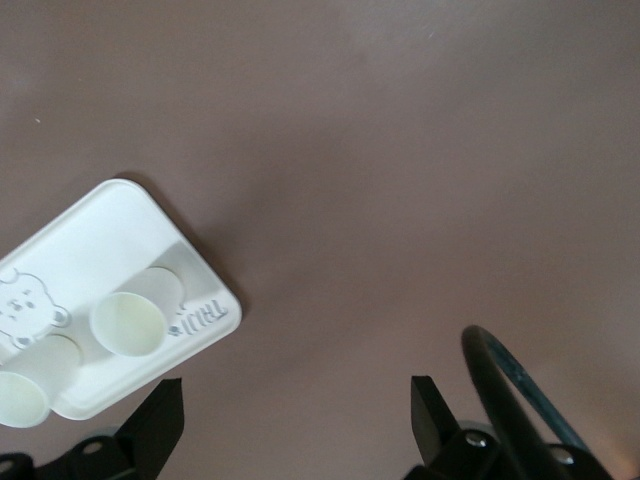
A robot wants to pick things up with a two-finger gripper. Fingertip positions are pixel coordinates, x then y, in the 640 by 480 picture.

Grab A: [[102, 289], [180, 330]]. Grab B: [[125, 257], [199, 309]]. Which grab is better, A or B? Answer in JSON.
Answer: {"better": "A", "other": "slips"}

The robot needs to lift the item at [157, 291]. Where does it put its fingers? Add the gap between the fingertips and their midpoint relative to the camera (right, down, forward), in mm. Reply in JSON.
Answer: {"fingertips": [[105, 284], [177, 334]], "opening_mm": 90, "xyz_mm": [-189, 72, 404]}

